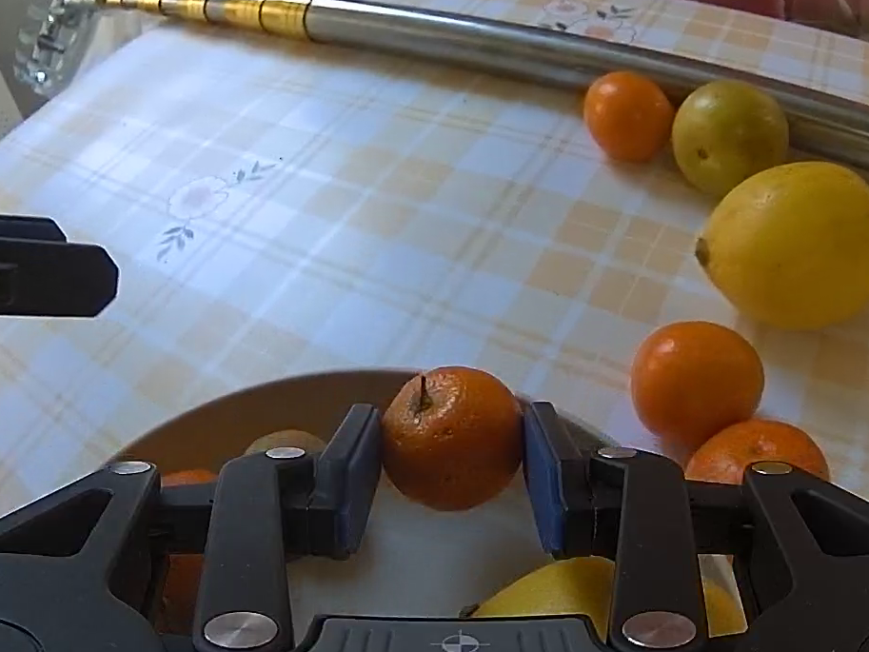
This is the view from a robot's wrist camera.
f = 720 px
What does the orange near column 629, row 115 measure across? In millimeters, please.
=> around 36 mm
